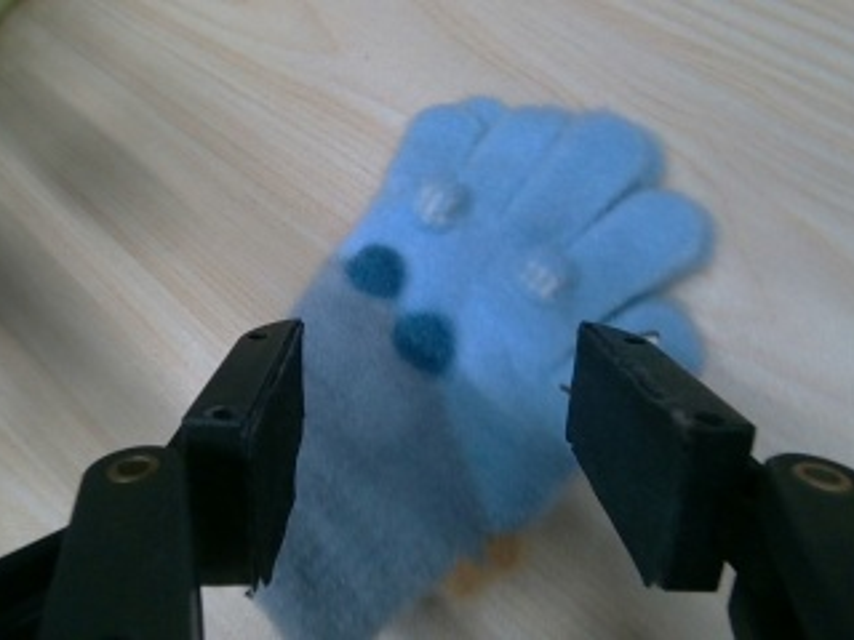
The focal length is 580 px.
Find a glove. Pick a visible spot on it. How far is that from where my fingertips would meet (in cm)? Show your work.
Where the fingertips would meet: pixel (426, 353), depth ≈ 11.2 cm
Glove: pixel (511, 281), depth ≈ 13.3 cm
Forward = object depth − fingertip depth = 13.3 − 11.2 = 2.1 cm
Right of the fingertips ≈ 2.1 cm
Down from the fingertips ≈ -1.5 cm
Total distance = √(forward² + right² + down²) = √(2.1² + 2.1² + (-1.5)²) = 3.3 cm
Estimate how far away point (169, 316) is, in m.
0.169
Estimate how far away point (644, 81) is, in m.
0.155
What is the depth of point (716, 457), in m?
0.067
